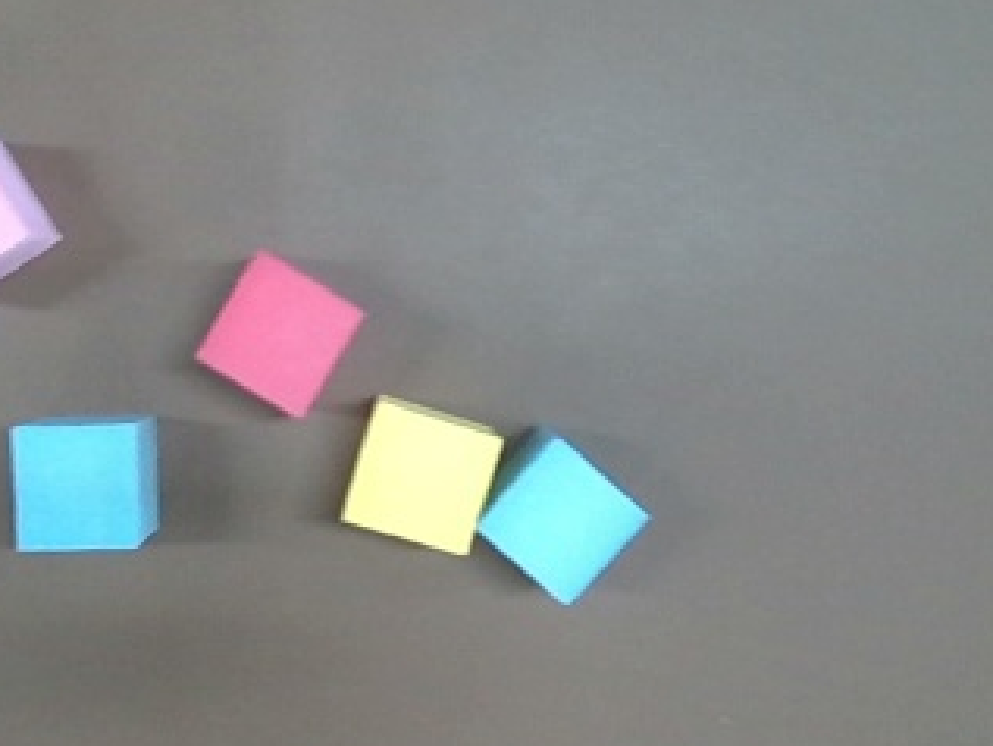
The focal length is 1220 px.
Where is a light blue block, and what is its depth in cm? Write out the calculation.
Location: (562, 521)
Endpoints: (502, 469), (609, 561)
Span in the image = sqrt((609 - 502)**2 + (561 - 469)**2) = 141 px
Actual span ~ 6.8 cm
Distance from the camera = focal length * actual span / span in the image = 1220 * 6.8 / 141 = 58.8 cm
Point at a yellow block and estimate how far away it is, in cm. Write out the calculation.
Location: (424, 474)
Endpoints: (357, 456), (486, 495)
Span in the image = sqrt((486 - 357)**2 + (495 - 456)**2) = 135 px
Actual span ~ 6.5 cm
Distance from the camera = focal length * actual span / span in the image = 1220 * 6.5 / 135 = 58.7 cm
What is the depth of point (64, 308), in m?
0.633
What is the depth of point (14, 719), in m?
0.659
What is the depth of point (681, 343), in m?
0.631
